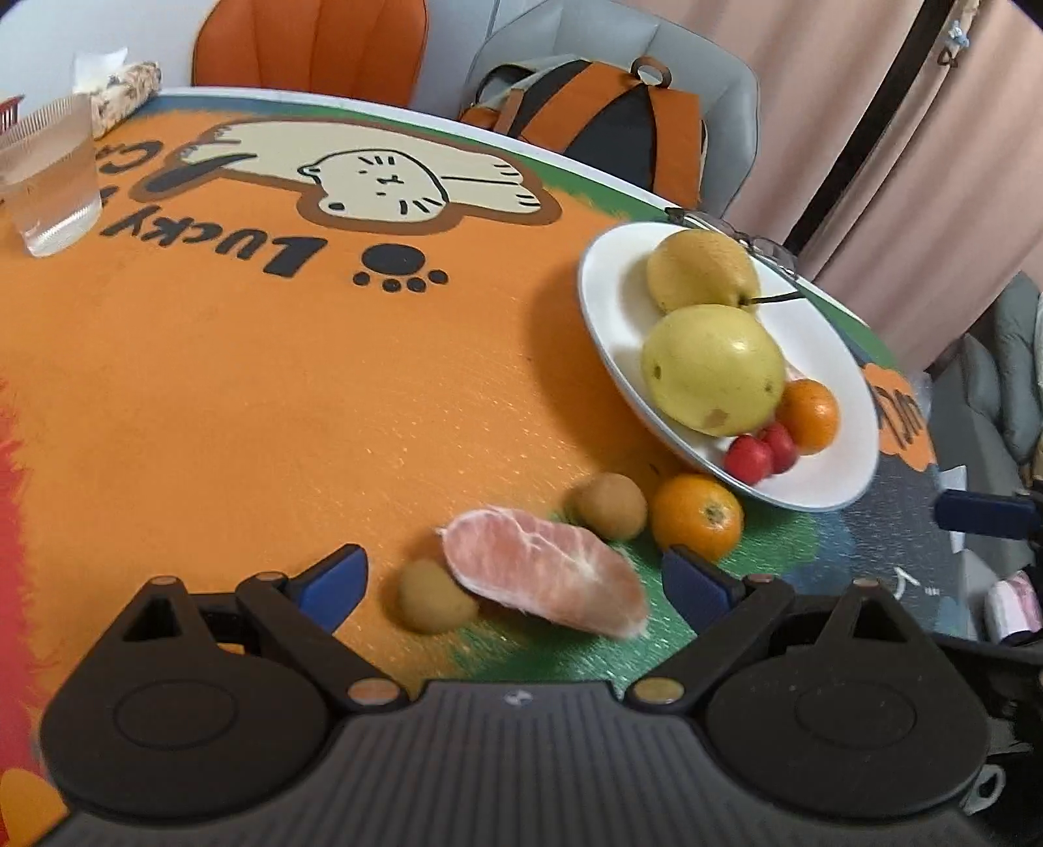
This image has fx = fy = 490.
estimated width of the small tan round fruit at (432,604) = 1.0 in
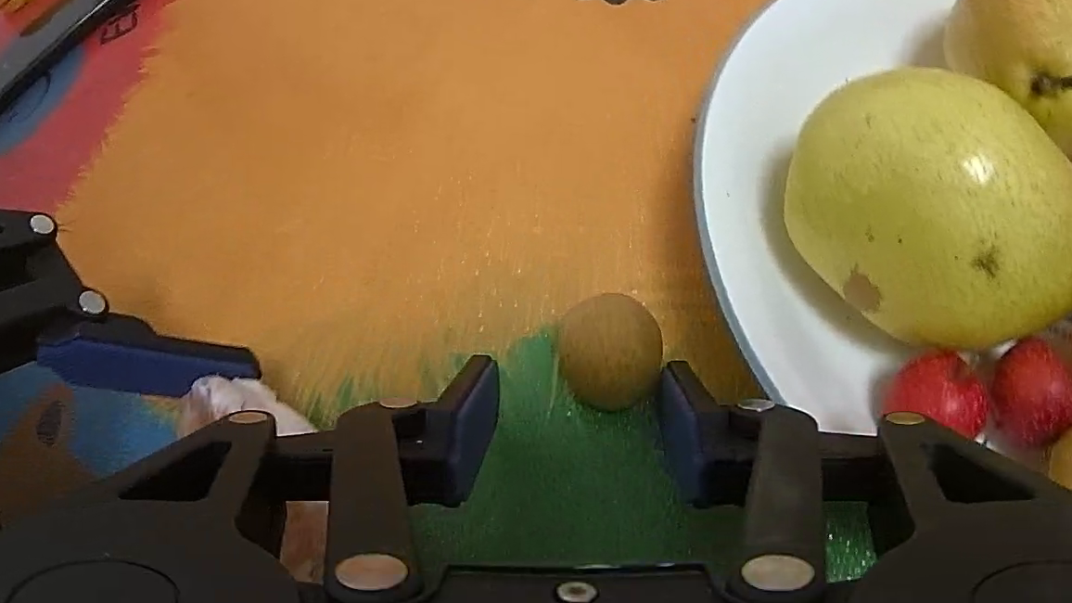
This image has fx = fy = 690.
estimated width of the small brown longan at (610,346) = 1.0 in
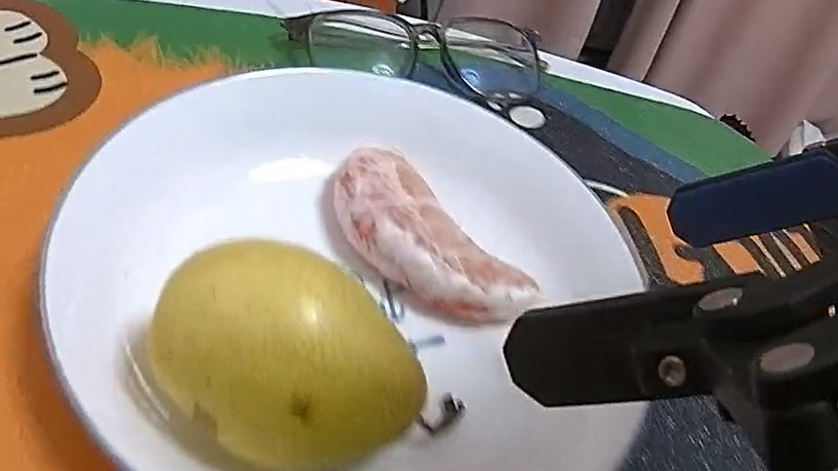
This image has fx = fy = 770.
estimated width of the pear = 2.3 in
